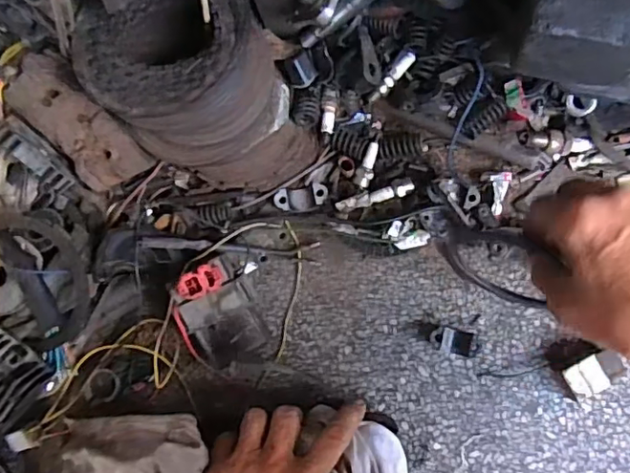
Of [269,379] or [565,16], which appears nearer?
[565,16]

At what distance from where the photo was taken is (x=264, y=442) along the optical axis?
389 millimetres

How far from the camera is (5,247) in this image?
0.459 meters

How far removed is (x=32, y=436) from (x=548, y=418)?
0.416m

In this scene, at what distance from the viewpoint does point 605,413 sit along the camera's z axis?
1.402ft

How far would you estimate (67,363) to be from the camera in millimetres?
469

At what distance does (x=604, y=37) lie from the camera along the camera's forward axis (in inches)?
11.94

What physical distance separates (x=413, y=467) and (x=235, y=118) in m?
0.306

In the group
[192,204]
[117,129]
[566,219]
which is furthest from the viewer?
[192,204]

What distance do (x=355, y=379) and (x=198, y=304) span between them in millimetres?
140

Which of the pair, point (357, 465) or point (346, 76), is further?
point (346, 76)

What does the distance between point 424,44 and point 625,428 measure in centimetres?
34.9

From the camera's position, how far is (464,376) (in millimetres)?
448

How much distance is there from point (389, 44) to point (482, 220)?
0.165 meters

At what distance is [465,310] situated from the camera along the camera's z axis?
45.6cm

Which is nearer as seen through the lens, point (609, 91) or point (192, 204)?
point (609, 91)

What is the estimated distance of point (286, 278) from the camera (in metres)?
0.481

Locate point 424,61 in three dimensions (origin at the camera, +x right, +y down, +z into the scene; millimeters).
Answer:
(93, -145, 464)

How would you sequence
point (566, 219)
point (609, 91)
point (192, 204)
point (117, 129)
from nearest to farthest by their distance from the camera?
point (566, 219), point (609, 91), point (117, 129), point (192, 204)

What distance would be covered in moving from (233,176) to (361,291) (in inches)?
5.61

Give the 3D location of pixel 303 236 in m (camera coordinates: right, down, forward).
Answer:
(-0.008, 0.001, 0.485)

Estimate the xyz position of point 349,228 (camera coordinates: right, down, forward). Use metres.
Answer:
(0.030, -0.006, 0.465)

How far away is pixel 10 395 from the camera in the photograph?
0.445m
